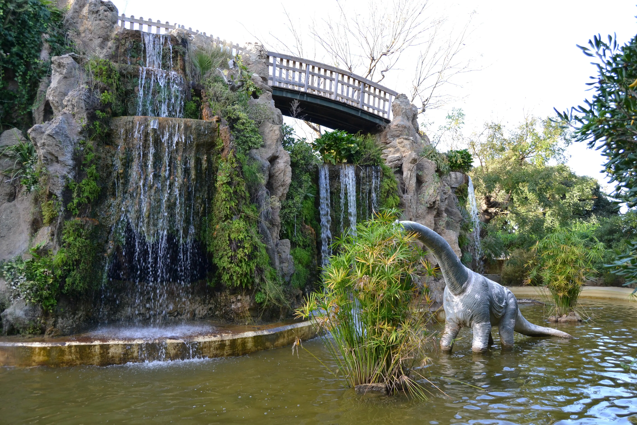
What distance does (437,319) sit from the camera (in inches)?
379

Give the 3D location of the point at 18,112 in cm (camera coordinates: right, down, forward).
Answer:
(-613, -203, 927)

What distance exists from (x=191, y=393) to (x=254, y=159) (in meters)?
5.32

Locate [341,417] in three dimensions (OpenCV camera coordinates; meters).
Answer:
(0.21, 1.85, 4.10)

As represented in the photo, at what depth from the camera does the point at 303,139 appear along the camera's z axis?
36.2 ft

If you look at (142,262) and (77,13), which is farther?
(77,13)

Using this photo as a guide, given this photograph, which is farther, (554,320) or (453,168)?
(453,168)

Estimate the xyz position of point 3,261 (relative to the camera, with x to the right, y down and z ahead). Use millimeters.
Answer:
(-5108, 801, 7363)

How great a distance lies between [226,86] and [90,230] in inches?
168

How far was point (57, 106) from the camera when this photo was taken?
26.5 feet

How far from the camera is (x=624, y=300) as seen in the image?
41.3 ft

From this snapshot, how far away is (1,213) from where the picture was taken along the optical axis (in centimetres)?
805

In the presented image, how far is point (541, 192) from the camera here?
1897 centimetres

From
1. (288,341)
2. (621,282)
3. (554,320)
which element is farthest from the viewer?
(621,282)

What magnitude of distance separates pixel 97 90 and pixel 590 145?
8013mm

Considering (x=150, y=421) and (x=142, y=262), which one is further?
(x=142, y=262)

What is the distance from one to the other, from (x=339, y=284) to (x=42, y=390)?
11.2ft

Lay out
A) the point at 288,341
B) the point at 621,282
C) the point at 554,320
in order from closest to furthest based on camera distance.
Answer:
the point at 288,341 < the point at 554,320 < the point at 621,282

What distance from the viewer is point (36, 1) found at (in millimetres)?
9594

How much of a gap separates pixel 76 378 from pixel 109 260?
2593 mm

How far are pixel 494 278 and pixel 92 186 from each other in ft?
44.7

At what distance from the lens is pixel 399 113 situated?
48.8 ft

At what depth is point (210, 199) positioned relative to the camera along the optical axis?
27.6 feet
